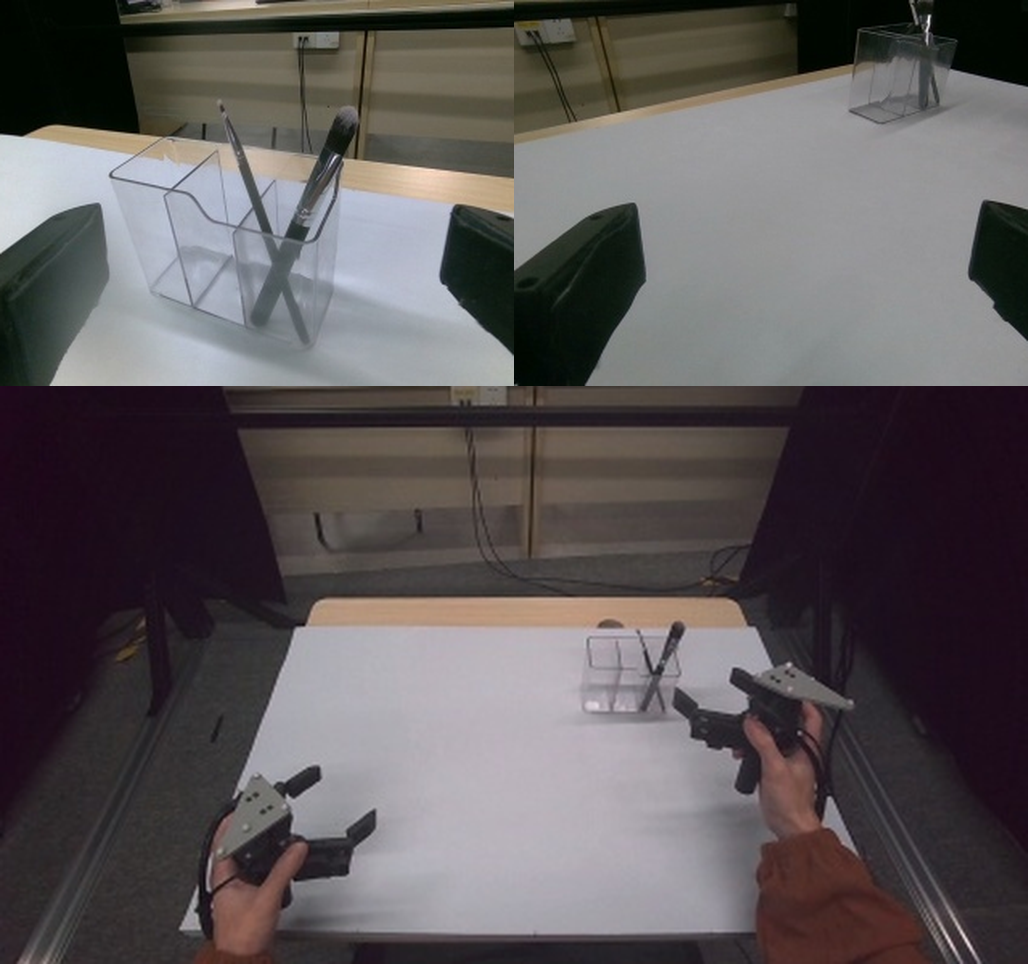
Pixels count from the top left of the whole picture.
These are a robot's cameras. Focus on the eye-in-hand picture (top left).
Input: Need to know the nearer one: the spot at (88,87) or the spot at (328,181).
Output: The spot at (328,181) sits closer.
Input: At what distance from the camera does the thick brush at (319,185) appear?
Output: Around 7.6 inches.
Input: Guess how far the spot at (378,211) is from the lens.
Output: It's about 12.7 inches away.
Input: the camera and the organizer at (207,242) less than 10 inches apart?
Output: yes
